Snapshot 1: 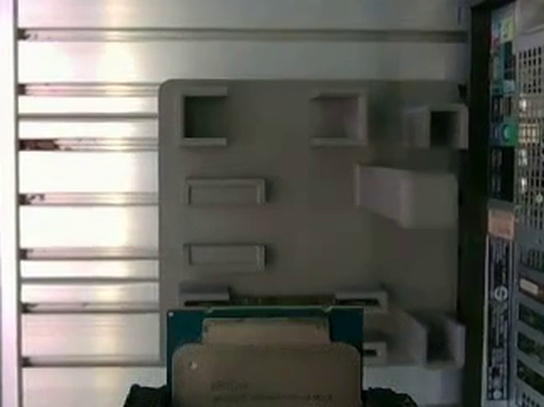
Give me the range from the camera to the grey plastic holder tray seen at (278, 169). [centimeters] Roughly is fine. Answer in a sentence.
The grey plastic holder tray seen at (278, 169) sits about 48 cm away.
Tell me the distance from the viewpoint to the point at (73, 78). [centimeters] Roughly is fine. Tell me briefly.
Around 46 cm.
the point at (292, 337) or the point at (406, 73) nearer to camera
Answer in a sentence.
The closer one is the point at (292, 337).
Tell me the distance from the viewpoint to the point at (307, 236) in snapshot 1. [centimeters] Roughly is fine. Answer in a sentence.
I'd estimate 48 cm.
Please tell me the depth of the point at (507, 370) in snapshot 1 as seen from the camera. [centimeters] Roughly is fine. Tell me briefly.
Depth: 49 cm.
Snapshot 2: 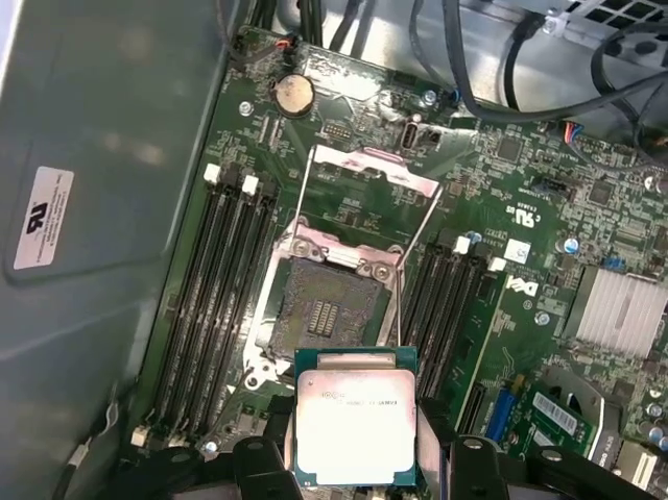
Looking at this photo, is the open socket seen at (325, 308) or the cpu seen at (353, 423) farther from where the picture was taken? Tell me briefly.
Probably the open socket.
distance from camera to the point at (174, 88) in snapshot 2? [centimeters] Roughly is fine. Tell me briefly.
Somewhere near 18 cm.
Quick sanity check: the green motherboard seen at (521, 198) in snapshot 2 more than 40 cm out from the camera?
No.
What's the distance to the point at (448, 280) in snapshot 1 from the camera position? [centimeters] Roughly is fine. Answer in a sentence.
I'd say 50 cm.
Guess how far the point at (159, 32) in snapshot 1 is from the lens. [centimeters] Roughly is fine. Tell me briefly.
Somewhere near 47 cm.
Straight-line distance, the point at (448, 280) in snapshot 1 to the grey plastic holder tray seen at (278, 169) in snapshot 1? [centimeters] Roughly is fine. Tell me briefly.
Roughly 15 cm in a straight line.
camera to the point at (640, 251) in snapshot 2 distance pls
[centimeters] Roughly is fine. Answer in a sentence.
It's 24 cm away.
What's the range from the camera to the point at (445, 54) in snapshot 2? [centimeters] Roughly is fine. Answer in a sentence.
That's 24 cm.
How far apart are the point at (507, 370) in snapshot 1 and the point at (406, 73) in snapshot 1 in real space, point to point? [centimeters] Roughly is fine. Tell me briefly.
Close to 23 cm.
